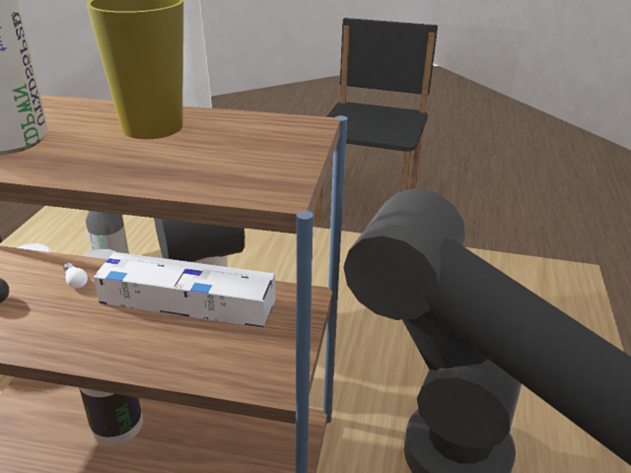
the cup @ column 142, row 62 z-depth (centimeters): 46.9
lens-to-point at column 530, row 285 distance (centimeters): 102.7
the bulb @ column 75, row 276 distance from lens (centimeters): 63.9
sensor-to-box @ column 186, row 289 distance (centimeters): 59.8
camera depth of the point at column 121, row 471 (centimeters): 68.6
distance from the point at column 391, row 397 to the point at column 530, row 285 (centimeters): 36.0
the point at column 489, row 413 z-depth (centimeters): 61.1
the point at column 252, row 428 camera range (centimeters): 74.3
